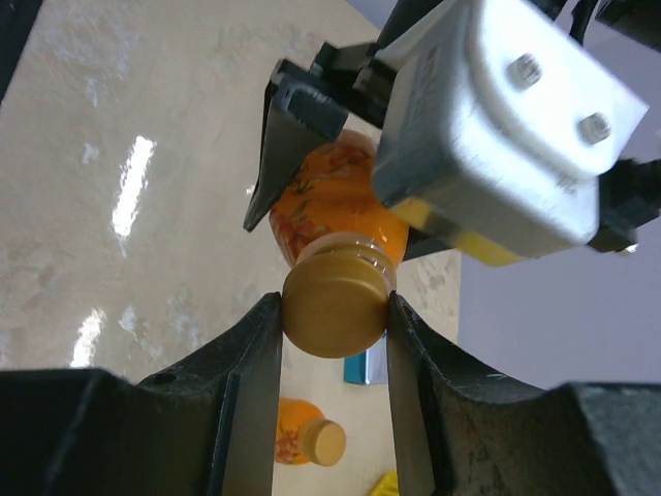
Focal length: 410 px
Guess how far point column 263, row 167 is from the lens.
about 172 mm
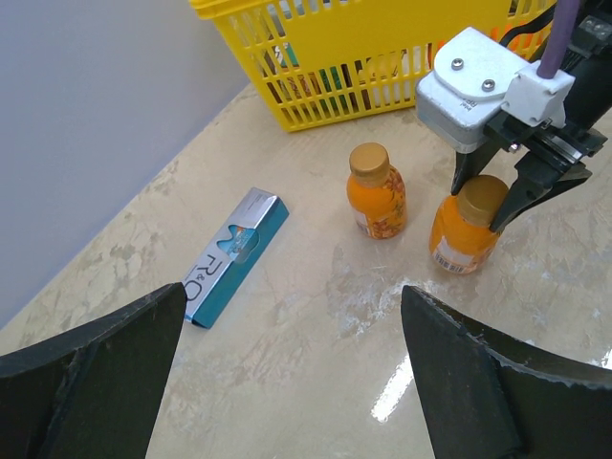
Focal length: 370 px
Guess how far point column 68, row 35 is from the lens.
about 481 mm
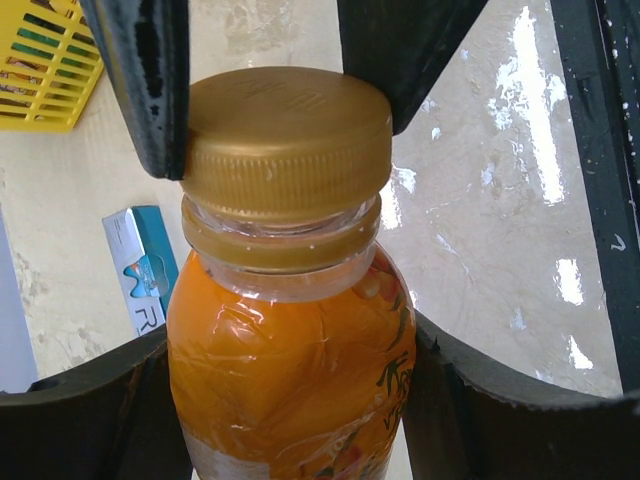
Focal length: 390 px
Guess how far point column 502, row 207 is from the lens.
about 341 mm
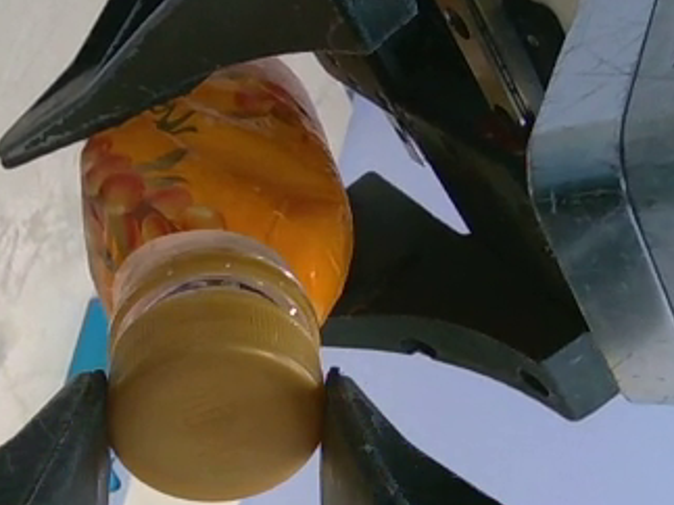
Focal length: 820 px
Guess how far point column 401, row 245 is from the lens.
about 206 mm
